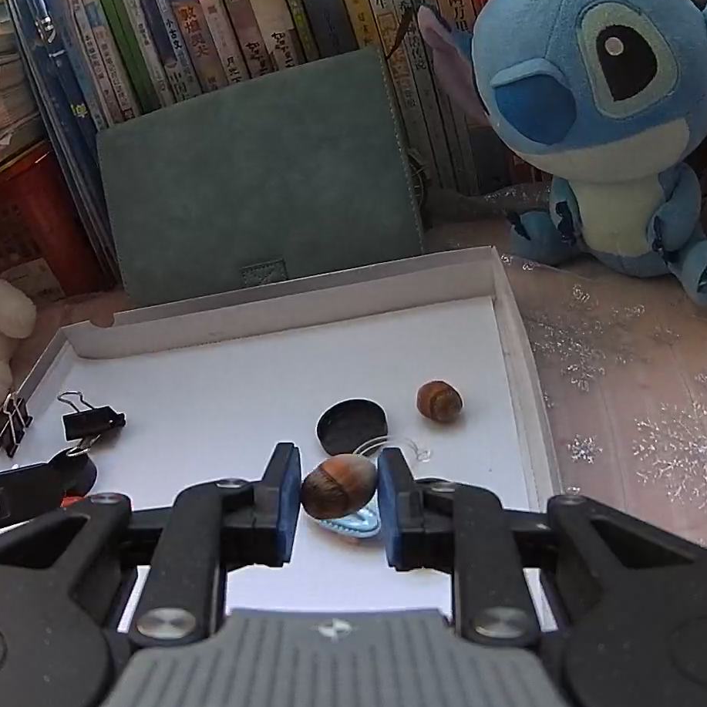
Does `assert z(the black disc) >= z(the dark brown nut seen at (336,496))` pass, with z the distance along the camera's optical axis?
yes
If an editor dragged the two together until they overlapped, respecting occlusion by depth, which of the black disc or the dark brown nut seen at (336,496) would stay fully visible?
the dark brown nut
